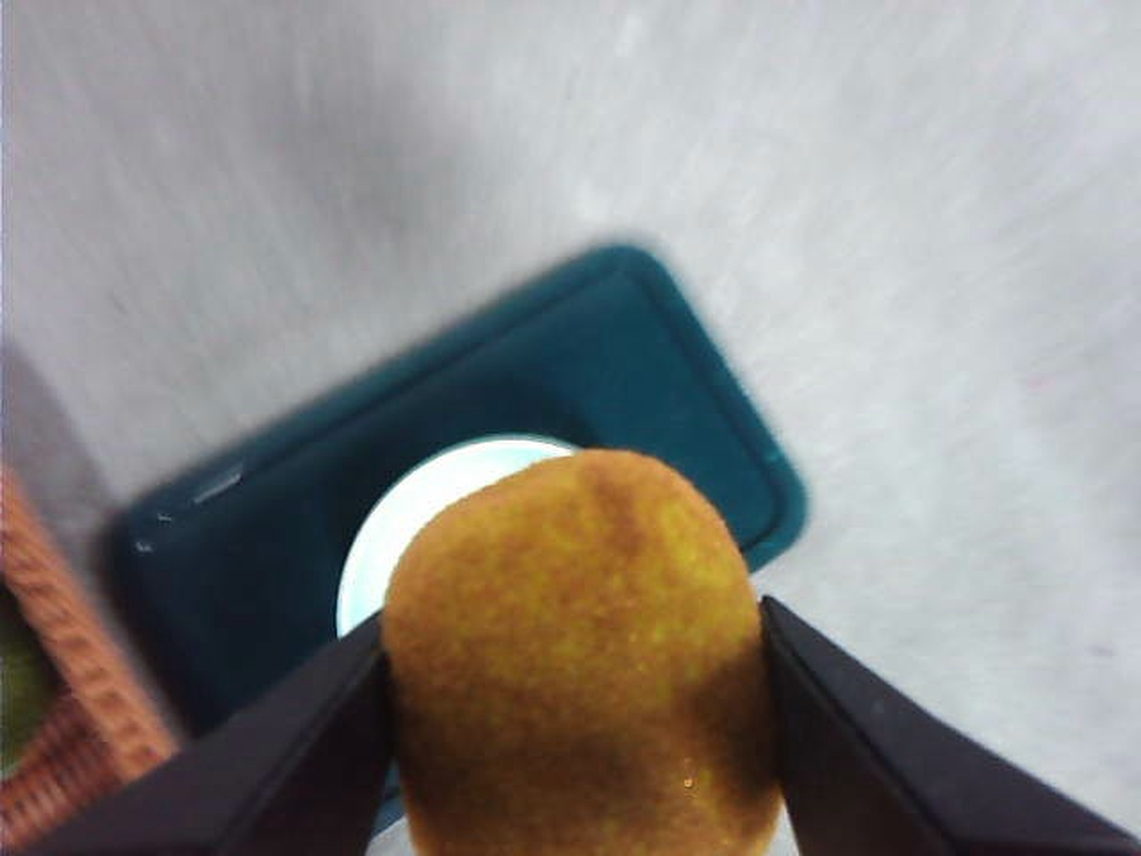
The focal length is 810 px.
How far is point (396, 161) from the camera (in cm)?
37.8
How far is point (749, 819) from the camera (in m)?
0.096
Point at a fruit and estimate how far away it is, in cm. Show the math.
Pixel: (573, 619)
Edge pixels: (394, 685), (759, 642)
Span in pixels = sqrt((759 - 394)^2 + (685 - 642)^2) = 368 px
Actual span ≈ 4.6 cm
Distance from the camera = focal length * actual span / span in pixels = 810 * 4.6 / 368 = 10.1 cm
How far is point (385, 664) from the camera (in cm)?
10.5
